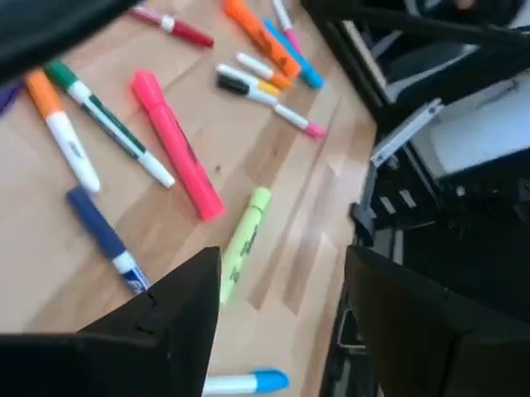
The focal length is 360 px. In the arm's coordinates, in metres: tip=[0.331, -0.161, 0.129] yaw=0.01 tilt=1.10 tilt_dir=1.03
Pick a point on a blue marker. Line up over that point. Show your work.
Blue marker: pixel (311, 76)
Going straight down, the gripper lands at: (89, 324)
Offset right in the image ≈ 0.211 m
Offset up in the image ≈ 0.344 m
Image right, in the arm's axes = (cos(yaw), sin(yaw)) = (cos(0.01), sin(0.01)) = (1.000, 0.010)
Image up, in the arm's axes = (-sin(yaw), cos(yaw)) = (-0.010, 1.000)
Move = offset right * image right + offset up * image up = 0.211 * (1.000, 0.010) + 0.344 * (-0.010, 1.000) = (0.208, 0.346) m
Goal = tip + move = (0.331, -0.161) + (0.208, 0.346) = (0.539, 0.185) m
Distance to move = sqrt(0.208^2 + 0.346^2) = 0.404 m
Lined up before moving (within 0.02 m)? 0.404 >= 0.02, so no
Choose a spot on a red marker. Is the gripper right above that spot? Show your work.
Red marker: pixel (175, 25)
Going straight down, the gripper lands at: (89, 324)
Offset right in the image ≈ 0.009 m
Offset up in the image ≈ 0.250 m
Image right, in the arm's axes = (cos(yaw), sin(yaw)) = (cos(0.01), sin(0.01)) = (1.000, 0.010)
Image up, in the arm's axes = (-sin(yaw), cos(yaw)) = (-0.010, 1.000)
Move = offset right * image right + offset up * image up = 0.009 * (1.000, 0.010) + 0.250 * (-0.010, 1.000) = (0.006, 0.250) m
Goal = tip + move = (0.331, -0.161) + (0.006, 0.250) = (0.337, 0.089) m
Distance to move = sqrt(0.006^2 + 0.250^2) = 0.250 m
Lined up (within 0.02 m)? 0.250 >= 0.02, so no
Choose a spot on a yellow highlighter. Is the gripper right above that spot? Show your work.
Yellow highlighter: pixel (237, 248)
Going straight down, the gripper lands at: (89, 324)
Offset right in the image ≈ 0.093 m
Offset up in the image ≈ 0.066 m
Image right, in the arm's axes = (cos(yaw), sin(yaw)) = (cos(0.01), sin(0.01)) = (1.000, 0.010)
Image up, in the arm's axes = (-sin(yaw), cos(yaw)) = (-0.010, 1.000)
Move = offset right * image right + offset up * image up = 0.093 * (1.000, 0.010) + 0.066 * (-0.010, 1.000) = (0.092, 0.067) m
Goal = tip + move = (0.331, -0.161) + (0.092, 0.067) = (0.423, -0.094) m
Distance to move = sqrt(0.092^2 + 0.067^2) = 0.114 m
Lined up (within 0.02 m)? 0.114 >= 0.02, so no
